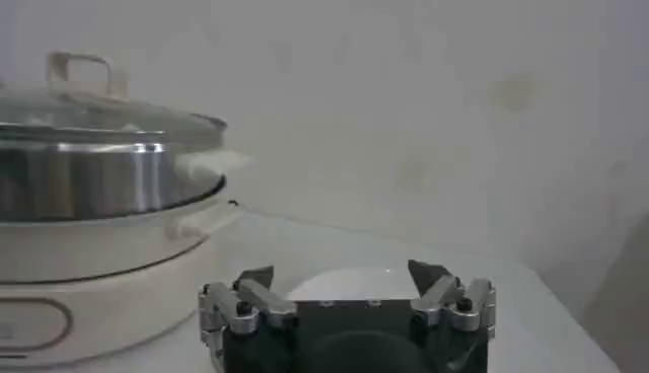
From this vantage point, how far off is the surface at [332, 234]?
It's roughly 68.3 centimeters from the lens.
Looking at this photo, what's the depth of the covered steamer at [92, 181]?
26.1 centimeters.
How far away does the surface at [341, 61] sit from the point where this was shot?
Close to 61.7 centimeters.
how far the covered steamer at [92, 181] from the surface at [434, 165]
I get 54.8 centimeters.
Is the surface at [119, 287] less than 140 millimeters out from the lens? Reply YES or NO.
NO
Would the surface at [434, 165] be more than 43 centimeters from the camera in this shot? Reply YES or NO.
YES
